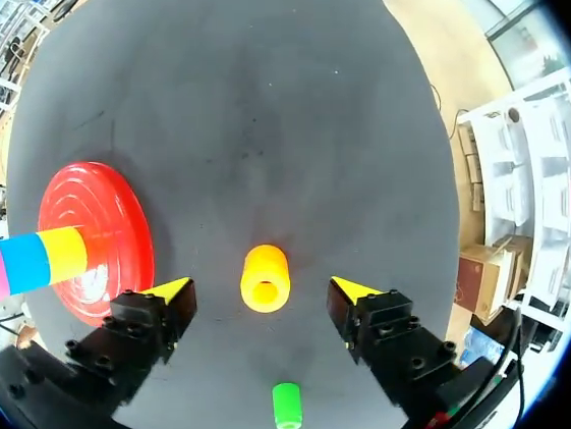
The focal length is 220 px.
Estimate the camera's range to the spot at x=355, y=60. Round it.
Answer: 0.15 m
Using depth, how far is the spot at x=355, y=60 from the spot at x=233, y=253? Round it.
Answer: 0.20 m
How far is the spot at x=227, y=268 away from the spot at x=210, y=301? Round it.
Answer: 0.03 m
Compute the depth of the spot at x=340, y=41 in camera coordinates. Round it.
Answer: 0.15 m
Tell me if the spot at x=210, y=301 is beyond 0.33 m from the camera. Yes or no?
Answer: No
